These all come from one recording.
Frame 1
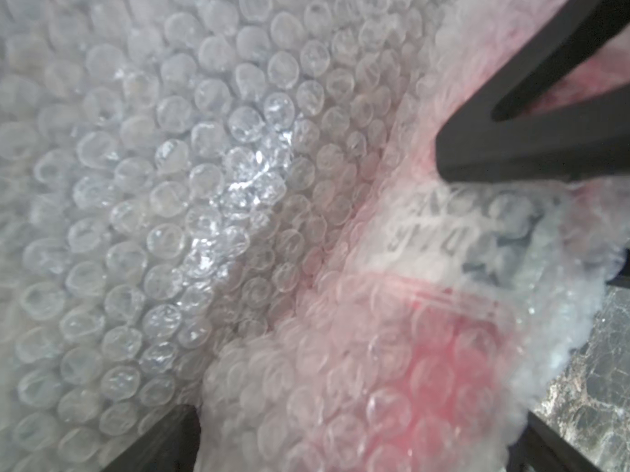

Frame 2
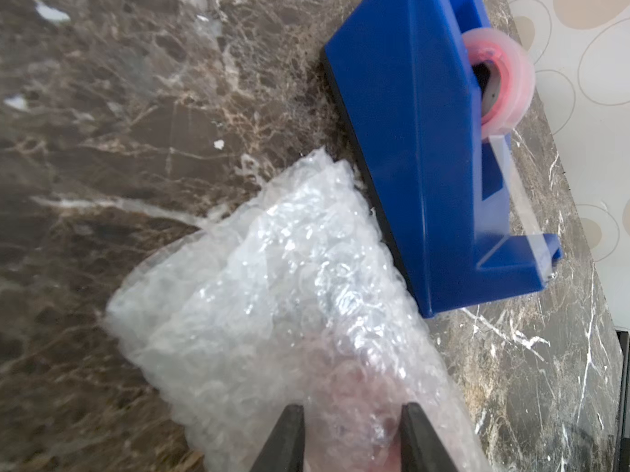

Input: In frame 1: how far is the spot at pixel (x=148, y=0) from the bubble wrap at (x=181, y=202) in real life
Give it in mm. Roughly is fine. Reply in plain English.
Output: The real-world distance between the bubble wrap at (x=181, y=202) and the spot at pixel (x=148, y=0) is approximately 52 millimeters.
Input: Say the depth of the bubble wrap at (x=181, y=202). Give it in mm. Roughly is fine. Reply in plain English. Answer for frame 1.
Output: The bubble wrap at (x=181, y=202) appears at a camera distance of 98 millimeters.
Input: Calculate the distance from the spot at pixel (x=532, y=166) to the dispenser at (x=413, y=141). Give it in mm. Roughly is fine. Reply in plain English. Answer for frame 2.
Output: distance from the spot at pixel (x=532, y=166) to the dispenser at (x=413, y=141) is roughly 300 millimeters
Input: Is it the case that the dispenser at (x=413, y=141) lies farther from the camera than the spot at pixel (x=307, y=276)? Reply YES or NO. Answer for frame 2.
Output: YES
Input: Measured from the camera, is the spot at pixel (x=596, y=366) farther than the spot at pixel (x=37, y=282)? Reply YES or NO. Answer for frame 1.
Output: YES
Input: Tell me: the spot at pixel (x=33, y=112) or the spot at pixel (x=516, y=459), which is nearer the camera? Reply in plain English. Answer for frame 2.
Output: In the depth comparison of the spot at pixel (x=33, y=112) and the spot at pixel (x=516, y=459), the closer one is the spot at pixel (x=33, y=112).
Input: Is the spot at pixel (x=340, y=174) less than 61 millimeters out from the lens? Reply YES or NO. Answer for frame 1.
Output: NO
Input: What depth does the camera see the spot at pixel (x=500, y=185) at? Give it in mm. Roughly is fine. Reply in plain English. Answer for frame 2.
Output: The camera's distance to the spot at pixel (x=500, y=185) comes out to 152 millimeters.
